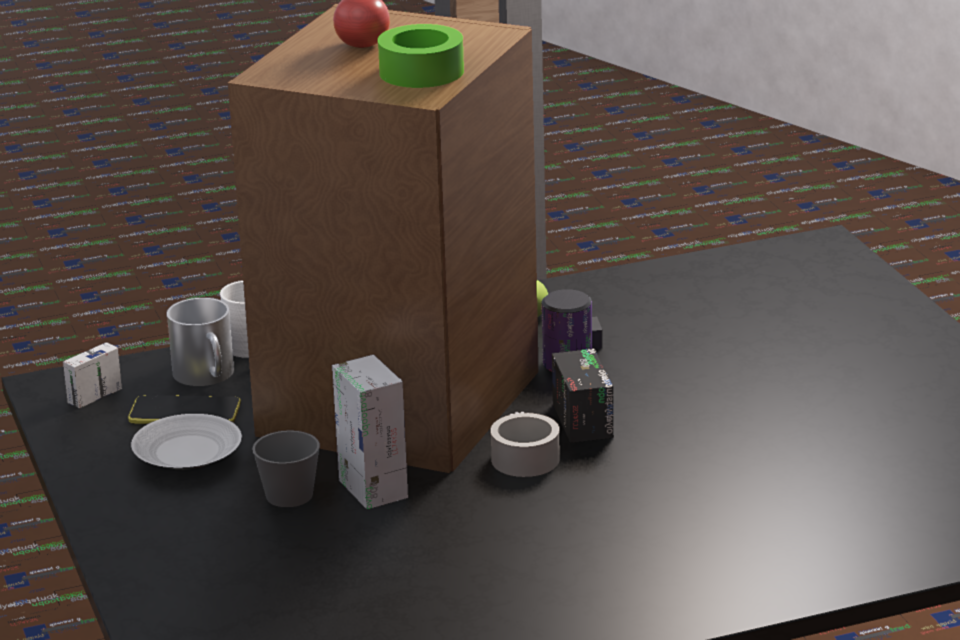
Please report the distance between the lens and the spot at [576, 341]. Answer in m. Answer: 3.79 m
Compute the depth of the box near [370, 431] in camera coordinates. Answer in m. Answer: 3.43 m
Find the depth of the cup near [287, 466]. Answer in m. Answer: 3.45 m
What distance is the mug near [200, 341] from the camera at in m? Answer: 3.78 m
